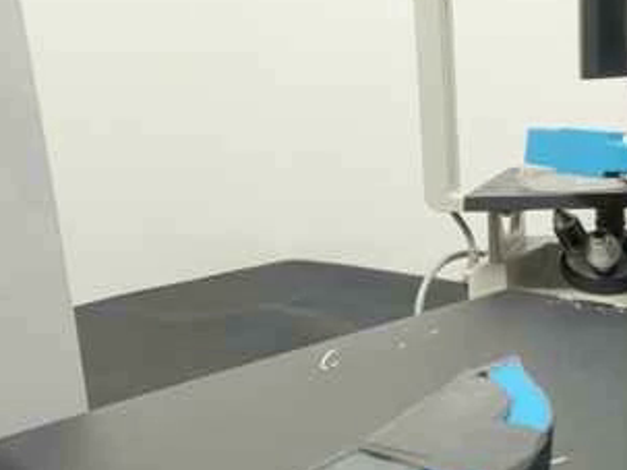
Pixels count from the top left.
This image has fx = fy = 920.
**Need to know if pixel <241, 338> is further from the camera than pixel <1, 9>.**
yes

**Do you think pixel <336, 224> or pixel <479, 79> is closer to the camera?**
pixel <479, 79>

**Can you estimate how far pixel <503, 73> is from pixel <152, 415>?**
approx. 80.1 centimeters

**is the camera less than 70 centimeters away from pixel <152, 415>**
yes

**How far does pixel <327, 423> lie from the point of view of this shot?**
approx. 39.3 centimeters

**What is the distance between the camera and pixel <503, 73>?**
approx. 110.9 centimeters

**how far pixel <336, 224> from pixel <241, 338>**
approx. 40.2 centimeters

